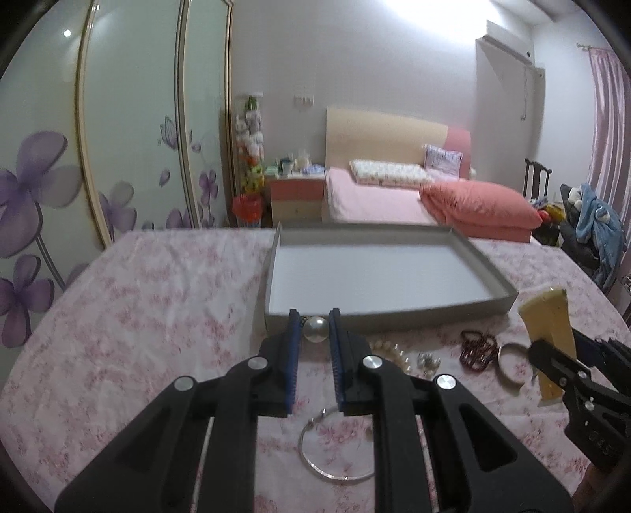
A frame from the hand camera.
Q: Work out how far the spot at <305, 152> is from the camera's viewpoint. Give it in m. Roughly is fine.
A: 2.03 meters from the camera.
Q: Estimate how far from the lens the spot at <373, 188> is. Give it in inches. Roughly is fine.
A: Roughly 65 inches from the viewpoint.
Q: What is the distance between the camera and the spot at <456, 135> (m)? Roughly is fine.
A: Looks like 1.84 meters.
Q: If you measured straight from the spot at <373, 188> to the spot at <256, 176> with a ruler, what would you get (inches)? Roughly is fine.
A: That's roughly 38 inches.
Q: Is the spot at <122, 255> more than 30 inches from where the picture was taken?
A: Nope.
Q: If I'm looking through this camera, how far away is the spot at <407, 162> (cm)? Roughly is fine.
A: 200 centimeters, roughly.
